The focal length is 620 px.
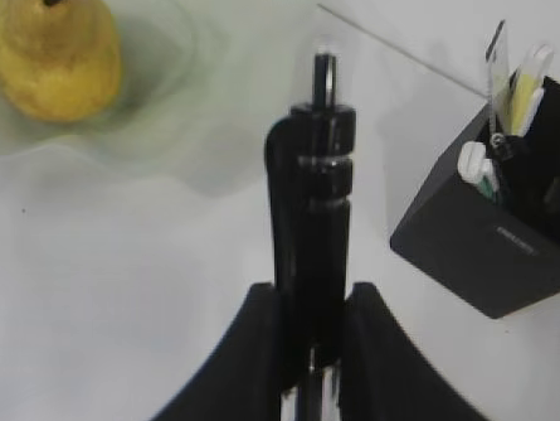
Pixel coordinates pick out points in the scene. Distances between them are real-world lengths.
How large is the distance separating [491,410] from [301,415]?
24.5cm

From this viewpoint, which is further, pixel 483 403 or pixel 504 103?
pixel 483 403

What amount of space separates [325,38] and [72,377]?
9.68 inches

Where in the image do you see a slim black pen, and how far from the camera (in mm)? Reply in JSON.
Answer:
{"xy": [310, 221], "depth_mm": 105}

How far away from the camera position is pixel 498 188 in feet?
0.90

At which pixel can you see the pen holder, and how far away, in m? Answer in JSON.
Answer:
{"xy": [526, 223], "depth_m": 0.255}

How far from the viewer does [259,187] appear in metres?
0.35

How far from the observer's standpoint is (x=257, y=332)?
0.316ft

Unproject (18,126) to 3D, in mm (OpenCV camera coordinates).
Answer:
(-132, -43, 321)

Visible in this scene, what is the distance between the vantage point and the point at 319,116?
3.92 inches

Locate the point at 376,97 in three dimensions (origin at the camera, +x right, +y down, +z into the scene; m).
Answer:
(0.061, -0.071, 0.385)

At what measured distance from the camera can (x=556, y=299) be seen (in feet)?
1.16

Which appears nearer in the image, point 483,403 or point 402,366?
point 402,366

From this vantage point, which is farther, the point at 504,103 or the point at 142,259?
the point at 142,259

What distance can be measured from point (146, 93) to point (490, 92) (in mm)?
202

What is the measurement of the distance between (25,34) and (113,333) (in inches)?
5.83

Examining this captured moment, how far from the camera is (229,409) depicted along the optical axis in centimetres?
7.8

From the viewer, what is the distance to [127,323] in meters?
0.32

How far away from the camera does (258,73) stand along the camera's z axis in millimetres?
364
